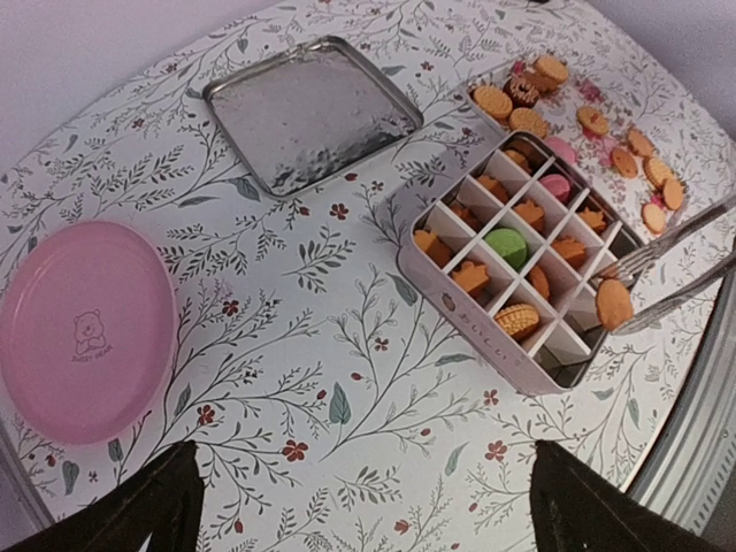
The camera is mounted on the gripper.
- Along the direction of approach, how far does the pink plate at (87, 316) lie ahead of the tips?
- About 17.9 centimetres.
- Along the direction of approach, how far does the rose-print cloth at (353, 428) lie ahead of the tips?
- About 14.5 centimetres.
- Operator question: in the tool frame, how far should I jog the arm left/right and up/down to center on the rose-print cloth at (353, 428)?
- Left by 0.9 centimetres / down by 14.7 centimetres.
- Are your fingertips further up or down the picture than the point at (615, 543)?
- Up.
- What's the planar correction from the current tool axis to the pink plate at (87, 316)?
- Left by 24.7 centimetres / down by 7.4 centimetres.
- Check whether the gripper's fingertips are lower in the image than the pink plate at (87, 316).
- Yes.
